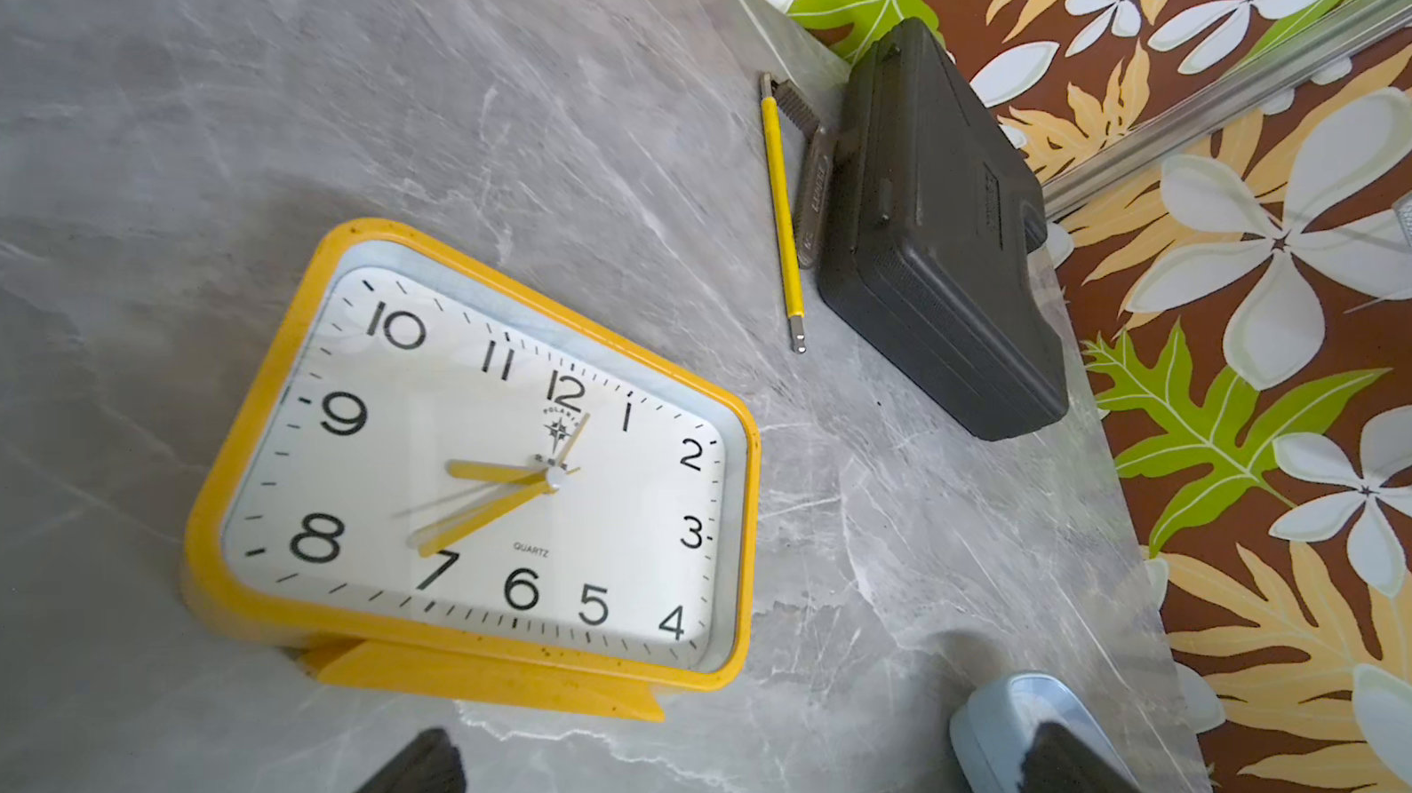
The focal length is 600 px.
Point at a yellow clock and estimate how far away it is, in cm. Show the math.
Location: (474, 518)
Edge pixels: (246, 397), (748, 640)
Size in the image = √((748 − 246)² + (640 − 397)²) = 558 px
Actual size ≈ 14.5 cm
Depth = focal length × actual size / size in the image = 600 × 14.5 / 558 = 15.6 cm
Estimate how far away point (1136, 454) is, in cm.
67.1
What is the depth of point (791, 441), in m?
0.302
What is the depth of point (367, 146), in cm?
20.1
